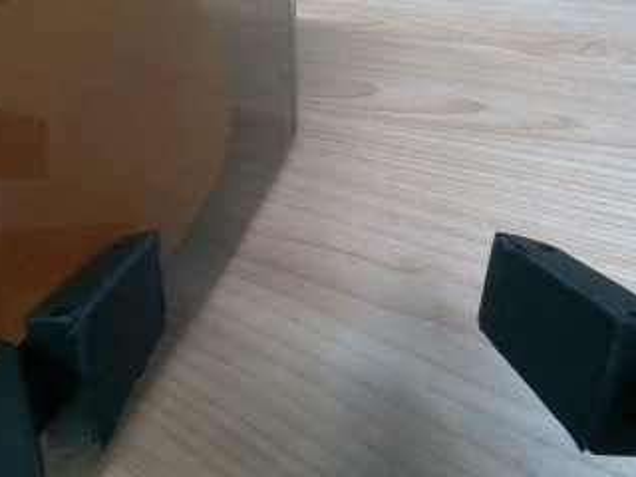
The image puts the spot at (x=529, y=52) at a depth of 22.2 cm.
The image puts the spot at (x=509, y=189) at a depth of 16.9 cm.
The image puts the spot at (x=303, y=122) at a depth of 20.1 cm.
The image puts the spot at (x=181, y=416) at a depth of 12.3 cm.
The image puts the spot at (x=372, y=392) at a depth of 12.5 cm.
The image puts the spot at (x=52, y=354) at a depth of 6.1 cm.
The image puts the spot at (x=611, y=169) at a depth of 17.1 cm.
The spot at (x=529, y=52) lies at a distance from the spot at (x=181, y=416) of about 22.6 cm.
